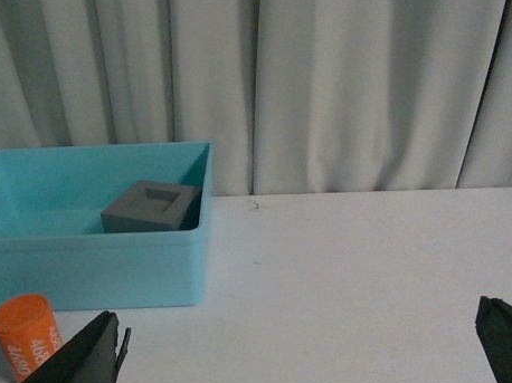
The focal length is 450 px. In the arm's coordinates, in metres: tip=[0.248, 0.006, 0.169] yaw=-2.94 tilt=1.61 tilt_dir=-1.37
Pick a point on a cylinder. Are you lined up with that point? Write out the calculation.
Cylinder: pixel (27, 333)
Where the gripper would land if it went straight down: below the picture
Offset right in the picture ≈ -0.186 m
Offset up in the picture ≈ 0.191 m
Picture right, in the arm's axes = (cos(yaw), sin(yaw)) = (cos(-2.94), sin(-2.94)) = (-0.980, -0.200)
Picture up, in the arm's axes = (-sin(yaw), cos(yaw)) = (0.200, -0.980)
Move = offset right * picture right + offset up * picture up = -0.186 * (-0.980, -0.200) + 0.191 * (0.200, -0.980) = (0.220, -0.150) m
New position = tip + move = (0.248, 0.006) + (0.220, -0.150) = (0.468, -0.144) m
Length of the move = sqrt(0.220^2 + (-0.150)^2) = 0.266 m
Lined up (within 0.02 m)? 0.266 >= 0.02, so no
